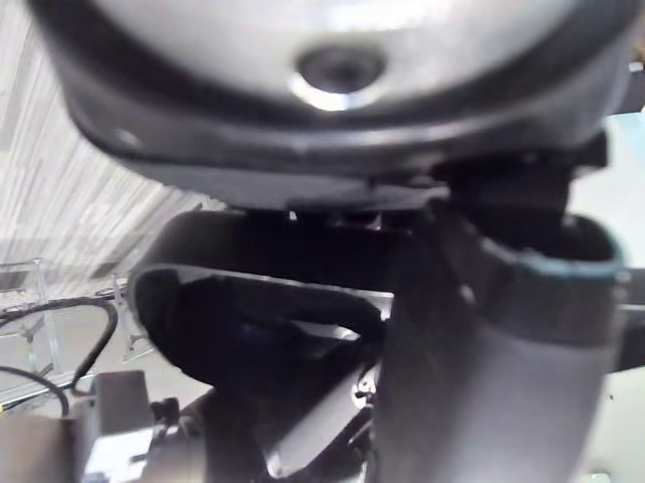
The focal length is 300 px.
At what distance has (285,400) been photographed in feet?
0.42

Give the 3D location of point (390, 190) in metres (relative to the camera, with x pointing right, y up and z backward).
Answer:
(0.011, 0.014, -0.061)

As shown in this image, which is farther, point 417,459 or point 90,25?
point 417,459

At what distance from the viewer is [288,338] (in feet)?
0.43

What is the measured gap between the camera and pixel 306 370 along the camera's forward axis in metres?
0.13

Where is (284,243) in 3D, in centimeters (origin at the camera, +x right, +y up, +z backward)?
(-1.7, 0.5, -10.0)

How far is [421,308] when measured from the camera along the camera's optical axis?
6.2cm

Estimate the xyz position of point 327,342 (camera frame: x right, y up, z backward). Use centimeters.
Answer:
(-0.4, -3.6, -13.0)

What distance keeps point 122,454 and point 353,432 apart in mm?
119

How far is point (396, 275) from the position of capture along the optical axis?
7.2 cm

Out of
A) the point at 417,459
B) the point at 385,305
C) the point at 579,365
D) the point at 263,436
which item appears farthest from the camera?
the point at 263,436

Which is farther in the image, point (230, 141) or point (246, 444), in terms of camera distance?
point (246, 444)

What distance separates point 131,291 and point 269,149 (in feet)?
0.34

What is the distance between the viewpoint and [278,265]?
95mm

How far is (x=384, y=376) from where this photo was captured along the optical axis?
0.07 metres

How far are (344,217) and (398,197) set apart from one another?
3.2 centimetres

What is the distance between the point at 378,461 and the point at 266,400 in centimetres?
7.5

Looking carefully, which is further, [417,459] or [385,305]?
[385,305]

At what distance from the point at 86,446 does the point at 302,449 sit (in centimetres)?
11.3

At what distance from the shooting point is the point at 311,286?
0.300 feet

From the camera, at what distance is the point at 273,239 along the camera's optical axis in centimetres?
10.1

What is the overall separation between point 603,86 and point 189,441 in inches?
7.89

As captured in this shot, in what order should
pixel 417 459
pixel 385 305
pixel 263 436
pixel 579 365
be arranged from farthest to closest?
1. pixel 263 436
2. pixel 385 305
3. pixel 417 459
4. pixel 579 365
